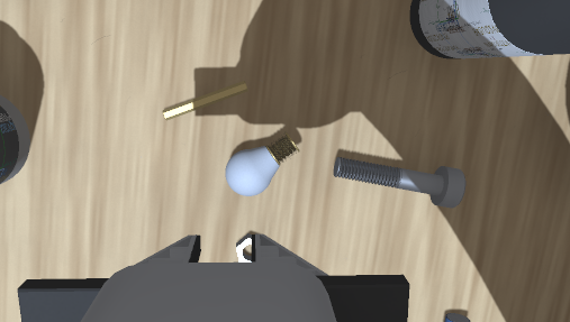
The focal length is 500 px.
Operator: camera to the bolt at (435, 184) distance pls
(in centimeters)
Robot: 28.7 centimeters
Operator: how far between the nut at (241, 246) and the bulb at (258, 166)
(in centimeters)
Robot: 5.3 centimeters
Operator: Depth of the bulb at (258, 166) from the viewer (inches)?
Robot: 10.6 inches
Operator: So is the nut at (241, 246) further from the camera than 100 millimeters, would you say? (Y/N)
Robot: Y
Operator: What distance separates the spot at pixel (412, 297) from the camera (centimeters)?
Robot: 31.7 centimeters
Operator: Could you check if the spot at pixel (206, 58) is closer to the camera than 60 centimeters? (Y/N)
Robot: Y
